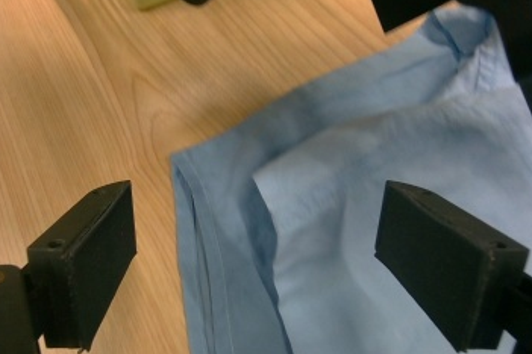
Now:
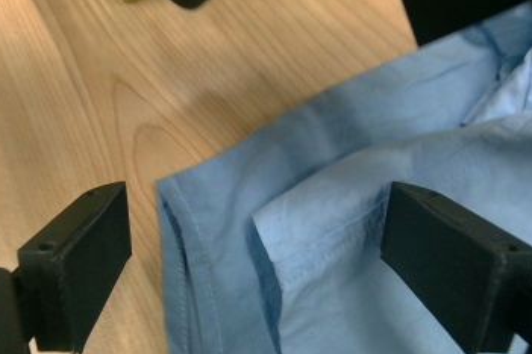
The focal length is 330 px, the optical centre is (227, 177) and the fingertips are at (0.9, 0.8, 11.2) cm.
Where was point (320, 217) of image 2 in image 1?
[311, 175]
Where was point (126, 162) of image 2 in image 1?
[145, 142]
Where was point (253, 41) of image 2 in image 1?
[249, 42]
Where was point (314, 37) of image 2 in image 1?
[302, 38]
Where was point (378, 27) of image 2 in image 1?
[356, 30]
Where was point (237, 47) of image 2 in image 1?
[235, 47]
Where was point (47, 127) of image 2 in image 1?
[79, 114]
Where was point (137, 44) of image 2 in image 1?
[151, 46]
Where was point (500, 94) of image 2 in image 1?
[456, 79]
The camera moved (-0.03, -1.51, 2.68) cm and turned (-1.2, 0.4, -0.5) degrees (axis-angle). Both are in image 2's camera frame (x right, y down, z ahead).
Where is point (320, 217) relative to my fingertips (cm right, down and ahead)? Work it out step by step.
Match in image 1: (311, 175)
Lens distortion: small
Without the rotation = (311, 175) rotated by (1.2, -0.4, 0.5) degrees = (309, 169)
Parallax in y = 169 − 217 = -48 px
Pixels from centre = 169 − 177 = -8 px
Depth = (focal length × move down − pixels from centre × move ahead) / parallax = (330 × (-1.51) − (-8) × 2.68) / (-48) = (-498.3 − (-21.44)) / (-48) = -476.86 / (-48) = 9.9 cm
Right of the camera = (x − centre x) × depth / focal length = (320 − 227) × 9.9 / 330 = 2.8 cm
Down from the camera = (y − centre y) × depth / focal length = (217 − 177) × 9.9 / 330 = 1.2 cm
Offset = (right, down, depth) − fingertips = (2.8, 1.2, 9.9) − (0.9, 0.8, 11.2) = (1.9, 0.4, -1.3) cm
Between the fingers? yes
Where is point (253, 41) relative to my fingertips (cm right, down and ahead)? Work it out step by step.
Match in image 1: (249, 42)
Lens distortion: small
Without the rotation = (249, 42) rotated by (1.2, -0.4, 0.5) degrees = (248, 34)
Parallax in y = 34 − 41 = -7 px, too small to triangulate
Depth ≈ 15.6 cm
Right of the camera = (x − centre x) × depth / focal length = (253 − 227) × 15.6 / 330 = 1.2 cm
Down from the camera = (y − centre y) × depth / focal length = (41 − 177) × 15.6 / 330 = -6.4 cm
Offset = (right, down, depth) − fingertips = (1.2, -6.4, 15.6) − (0.9, 0.8, 11.2) = (0.3, -7.2, 4.4) cm
Between the fingers? no
